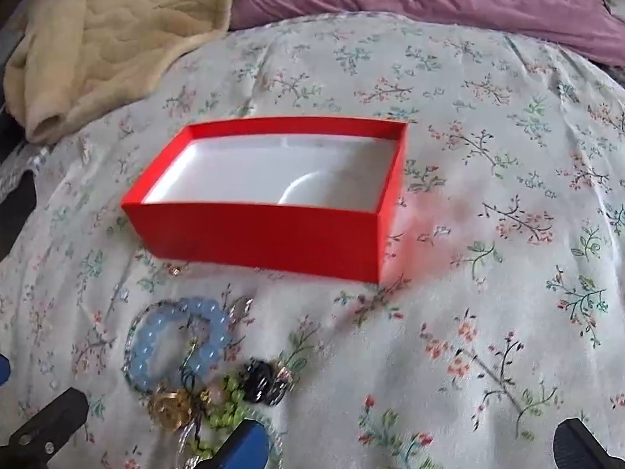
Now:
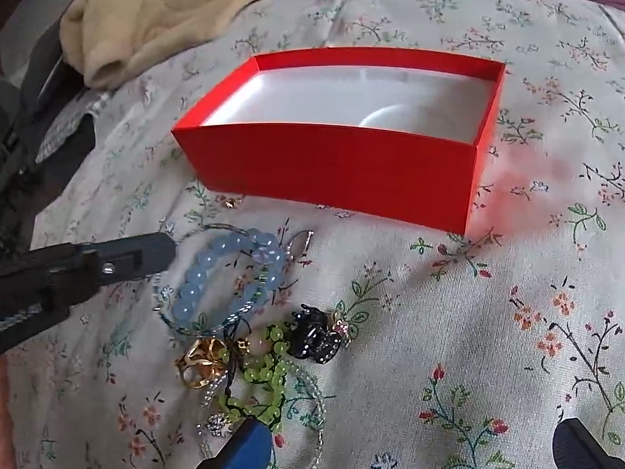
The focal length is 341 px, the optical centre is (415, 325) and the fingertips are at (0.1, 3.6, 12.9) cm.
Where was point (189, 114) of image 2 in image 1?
[132, 188]
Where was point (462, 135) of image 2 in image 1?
[368, 201]
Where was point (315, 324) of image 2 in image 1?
[264, 374]
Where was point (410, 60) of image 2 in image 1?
[324, 126]
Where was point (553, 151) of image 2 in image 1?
[455, 195]
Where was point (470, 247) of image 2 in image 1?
[384, 294]
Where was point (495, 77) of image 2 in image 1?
[399, 137]
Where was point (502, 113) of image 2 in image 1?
[409, 163]
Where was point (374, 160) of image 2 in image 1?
[297, 230]
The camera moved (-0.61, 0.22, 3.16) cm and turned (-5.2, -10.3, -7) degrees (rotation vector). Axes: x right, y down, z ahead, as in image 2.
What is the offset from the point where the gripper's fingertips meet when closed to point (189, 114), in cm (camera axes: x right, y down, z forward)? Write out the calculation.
Same point in image 1: (132, 188)
Lens distortion: too large to triangulate
Depth by eye ≈ 14.4 cm
Right of the camera ≈ -13.9 cm
Down from the camera ≈ -12.9 cm
From the fingertips = (right, down, depth) - fingertips = (-13.9, -12.9, 14.4) - (0.1, 3.6, 12.9) = (-14.0, -16.5, 1.5) cm
Would the fingertips close on that exact spot? no
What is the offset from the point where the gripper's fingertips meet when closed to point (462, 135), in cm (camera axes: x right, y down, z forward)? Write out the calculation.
Same point in image 1: (368, 201)
Lens distortion: too large to triangulate
Depth by eye ≈ 14.3 cm
Right of the camera ≈ 2.2 cm
Down from the camera ≈ -9.0 cm
From the fingertips = (right, down, depth) - fingertips = (2.2, -9.0, 14.3) - (0.1, 3.6, 12.9) = (2.1, -12.6, 1.4) cm
Would the fingertips close on that exact spot? no
